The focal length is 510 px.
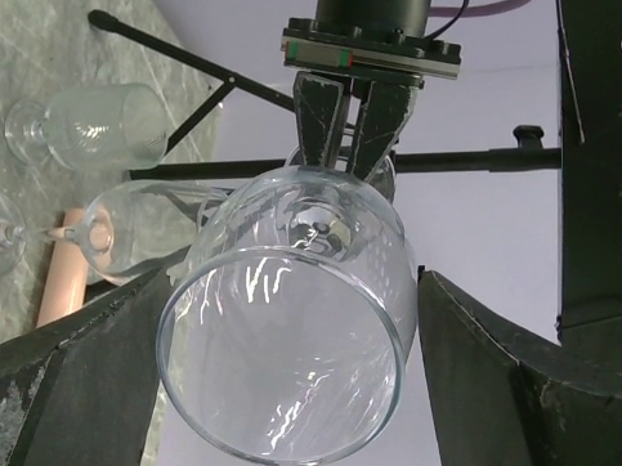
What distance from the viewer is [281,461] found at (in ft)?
0.430

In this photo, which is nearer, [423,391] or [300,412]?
[423,391]

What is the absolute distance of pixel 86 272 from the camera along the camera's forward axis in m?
0.461

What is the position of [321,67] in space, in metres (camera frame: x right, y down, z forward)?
(0.005, -0.073, 0.221)

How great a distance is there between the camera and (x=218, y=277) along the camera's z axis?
0.126 meters

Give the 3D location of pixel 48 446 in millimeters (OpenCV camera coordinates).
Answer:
(-33, 27, 64)

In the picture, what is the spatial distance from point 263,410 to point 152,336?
43 millimetres

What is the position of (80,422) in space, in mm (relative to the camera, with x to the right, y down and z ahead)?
(-33, 27, 72)

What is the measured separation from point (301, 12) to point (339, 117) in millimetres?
501

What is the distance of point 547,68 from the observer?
76.6cm

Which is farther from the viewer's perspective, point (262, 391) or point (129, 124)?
point (129, 124)

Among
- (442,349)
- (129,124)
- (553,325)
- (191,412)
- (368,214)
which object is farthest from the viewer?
(553,325)

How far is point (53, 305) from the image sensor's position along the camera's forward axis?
1.414ft

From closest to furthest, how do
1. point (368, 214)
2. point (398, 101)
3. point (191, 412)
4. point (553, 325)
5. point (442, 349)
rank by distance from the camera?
point (442, 349)
point (191, 412)
point (368, 214)
point (398, 101)
point (553, 325)

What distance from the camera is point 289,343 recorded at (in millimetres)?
131

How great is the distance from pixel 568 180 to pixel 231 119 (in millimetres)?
555

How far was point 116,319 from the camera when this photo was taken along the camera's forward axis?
0.340 ft

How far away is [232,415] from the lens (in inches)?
5.12

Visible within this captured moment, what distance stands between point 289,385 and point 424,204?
59.4 cm

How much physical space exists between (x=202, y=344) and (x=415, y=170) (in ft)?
1.269

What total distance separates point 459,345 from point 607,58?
16.01 inches

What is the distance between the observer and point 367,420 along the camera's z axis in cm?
12.8

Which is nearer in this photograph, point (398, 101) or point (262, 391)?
point (262, 391)
